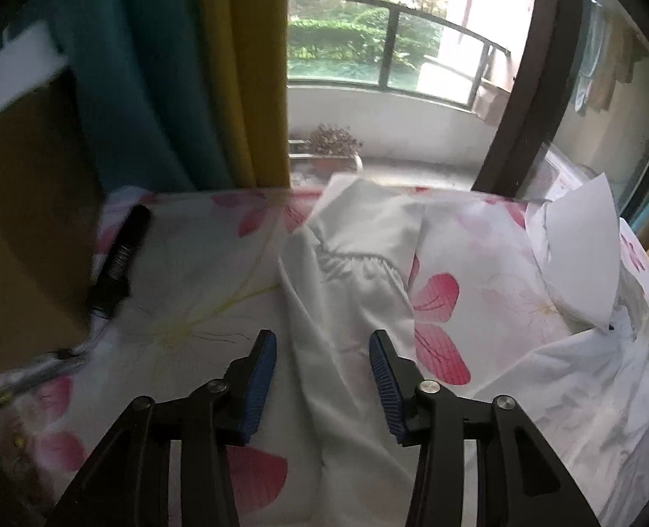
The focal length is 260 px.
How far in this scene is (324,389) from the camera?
106 millimetres

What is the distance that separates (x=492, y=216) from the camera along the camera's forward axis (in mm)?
229

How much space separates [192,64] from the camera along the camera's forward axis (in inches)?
3.81

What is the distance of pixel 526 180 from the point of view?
295 millimetres

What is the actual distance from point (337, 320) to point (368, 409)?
4.6cm

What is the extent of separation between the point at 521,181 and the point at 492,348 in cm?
29.2

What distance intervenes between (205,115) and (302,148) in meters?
1.35

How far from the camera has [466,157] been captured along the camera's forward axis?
1.65m

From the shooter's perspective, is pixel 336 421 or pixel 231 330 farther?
pixel 231 330

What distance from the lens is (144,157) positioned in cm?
14.2

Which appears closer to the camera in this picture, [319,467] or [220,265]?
[319,467]

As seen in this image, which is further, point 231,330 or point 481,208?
point 481,208

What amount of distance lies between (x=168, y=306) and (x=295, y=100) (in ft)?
4.83

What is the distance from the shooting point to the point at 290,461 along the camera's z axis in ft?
0.30

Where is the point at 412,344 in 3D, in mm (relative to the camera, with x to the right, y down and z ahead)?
(44, 41, 125)

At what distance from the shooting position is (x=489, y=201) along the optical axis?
248mm

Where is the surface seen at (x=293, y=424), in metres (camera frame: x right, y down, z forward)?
(-0.014, 0.073, 0.103)

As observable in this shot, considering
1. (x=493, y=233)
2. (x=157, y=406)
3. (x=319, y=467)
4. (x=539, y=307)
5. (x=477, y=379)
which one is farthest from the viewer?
(x=493, y=233)

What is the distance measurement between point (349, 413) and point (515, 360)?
11.9 cm

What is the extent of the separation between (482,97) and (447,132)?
435 mm

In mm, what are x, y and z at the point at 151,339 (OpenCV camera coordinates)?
(-92, 40, 116)

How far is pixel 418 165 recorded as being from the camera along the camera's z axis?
1668mm

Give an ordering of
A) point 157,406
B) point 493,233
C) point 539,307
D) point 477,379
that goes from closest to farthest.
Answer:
point 157,406, point 477,379, point 539,307, point 493,233
